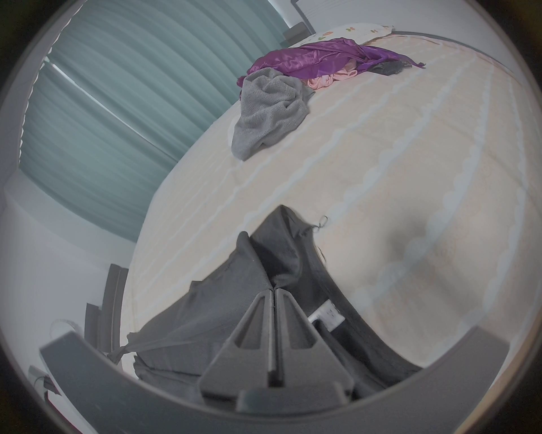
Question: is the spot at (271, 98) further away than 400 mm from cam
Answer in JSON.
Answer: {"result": false}

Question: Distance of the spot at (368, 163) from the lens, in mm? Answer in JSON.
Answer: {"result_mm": 137}

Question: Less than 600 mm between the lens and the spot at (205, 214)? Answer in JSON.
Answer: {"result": true}

